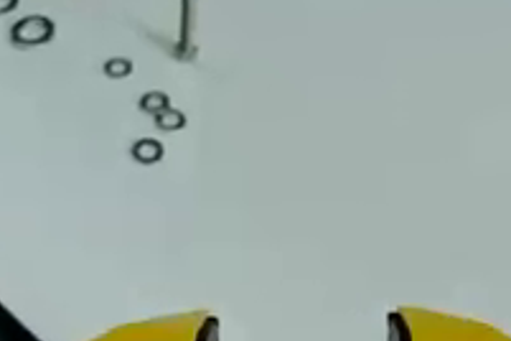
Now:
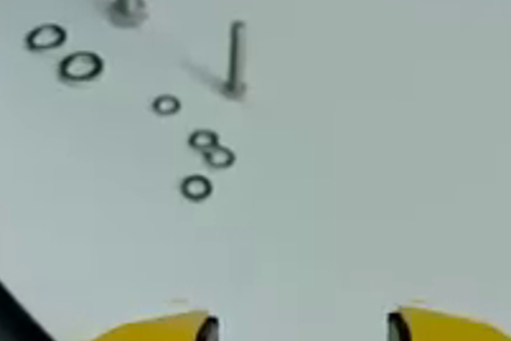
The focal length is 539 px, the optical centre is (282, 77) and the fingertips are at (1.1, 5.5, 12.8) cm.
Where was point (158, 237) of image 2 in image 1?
[109, 205]
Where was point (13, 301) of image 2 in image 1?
out of view
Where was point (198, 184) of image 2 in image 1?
[149, 147]
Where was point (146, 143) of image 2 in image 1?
[96, 107]
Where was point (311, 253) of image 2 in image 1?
[265, 219]
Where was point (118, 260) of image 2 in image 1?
[70, 228]
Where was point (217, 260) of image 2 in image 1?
[169, 228]
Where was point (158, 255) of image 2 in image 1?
[111, 224]
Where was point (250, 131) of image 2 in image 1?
[202, 93]
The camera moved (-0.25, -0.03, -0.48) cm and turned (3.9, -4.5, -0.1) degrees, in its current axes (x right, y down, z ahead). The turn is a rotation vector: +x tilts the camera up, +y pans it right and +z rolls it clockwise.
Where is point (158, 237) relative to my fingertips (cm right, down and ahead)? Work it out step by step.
In image 1: (109, 205)
Lens distortion: too large to triangulate
Depth by eye ~ 29.3 cm
Right of the camera ~ -7.1 cm
Down from the camera ~ 9.2 cm
Offset = (right, down, depth) - fingertips = (-7.1, 9.2, 29.3) - (1.1, 5.5, 12.8) = (-8.2, 3.7, 16.5) cm
Between the fingers? no
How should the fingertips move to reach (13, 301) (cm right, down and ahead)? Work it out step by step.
In image 1: out of view, so can't triangulate
Depth by eye ~ 25.0 cm
Right of the camera ~ -14.7 cm
Down from the camera ~ 12.3 cm
Offset = (right, down, depth) - fingertips = (-14.7, 12.3, 25.0) - (1.1, 5.5, 12.8) = (-15.8, 6.8, 12.2) cm
Between the fingers? no
